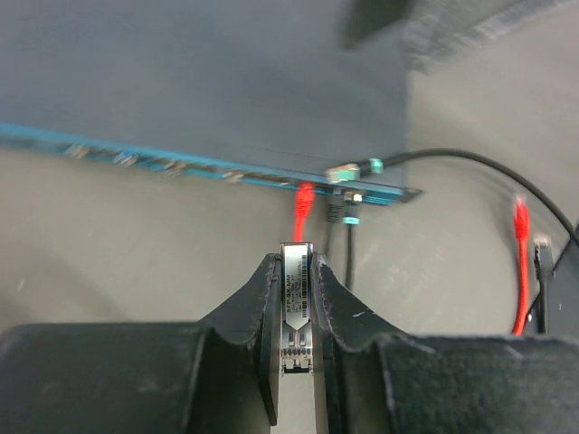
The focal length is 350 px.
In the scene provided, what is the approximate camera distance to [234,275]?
319 mm

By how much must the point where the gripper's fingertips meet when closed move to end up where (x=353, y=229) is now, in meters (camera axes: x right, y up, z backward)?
(0.051, 0.009, -0.160)

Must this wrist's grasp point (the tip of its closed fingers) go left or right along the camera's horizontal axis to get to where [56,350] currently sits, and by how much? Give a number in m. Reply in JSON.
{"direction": "left", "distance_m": 0.023}

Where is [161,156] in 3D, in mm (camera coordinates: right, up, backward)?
(-112, 51, -297)

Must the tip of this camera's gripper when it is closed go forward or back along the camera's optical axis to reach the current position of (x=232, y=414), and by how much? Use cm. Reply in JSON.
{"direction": "back", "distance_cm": 9.2}

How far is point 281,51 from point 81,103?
18.3cm

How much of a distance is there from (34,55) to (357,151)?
29.8 cm

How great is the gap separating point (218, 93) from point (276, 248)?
0.487ft

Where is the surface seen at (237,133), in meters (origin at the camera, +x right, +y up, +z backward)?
(-0.049, 0.073, -0.305)

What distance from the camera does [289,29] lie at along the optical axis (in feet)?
1.105

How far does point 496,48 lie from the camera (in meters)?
0.404

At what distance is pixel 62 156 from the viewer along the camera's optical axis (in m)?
0.332

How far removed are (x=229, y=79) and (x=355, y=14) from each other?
161mm

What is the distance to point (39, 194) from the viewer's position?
12.67 inches

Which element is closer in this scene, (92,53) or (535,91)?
(92,53)

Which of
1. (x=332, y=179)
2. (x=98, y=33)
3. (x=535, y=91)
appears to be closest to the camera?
(x=332, y=179)

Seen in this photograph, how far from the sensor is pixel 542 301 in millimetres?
329

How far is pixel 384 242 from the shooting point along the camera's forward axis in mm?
339

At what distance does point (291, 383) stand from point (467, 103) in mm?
338

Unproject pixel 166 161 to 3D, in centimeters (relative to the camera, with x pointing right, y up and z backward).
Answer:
(-11.2, 4.9, -31.0)

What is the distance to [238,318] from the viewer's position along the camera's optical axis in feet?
0.269

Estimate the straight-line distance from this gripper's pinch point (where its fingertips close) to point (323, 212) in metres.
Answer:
0.193

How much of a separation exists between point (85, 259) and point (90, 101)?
0.138 m

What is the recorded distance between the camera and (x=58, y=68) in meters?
0.308

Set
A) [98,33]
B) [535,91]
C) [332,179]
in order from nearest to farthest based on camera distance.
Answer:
1. [332,179]
2. [98,33]
3. [535,91]

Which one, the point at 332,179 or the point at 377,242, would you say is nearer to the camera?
the point at 332,179

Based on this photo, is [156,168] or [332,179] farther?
[156,168]
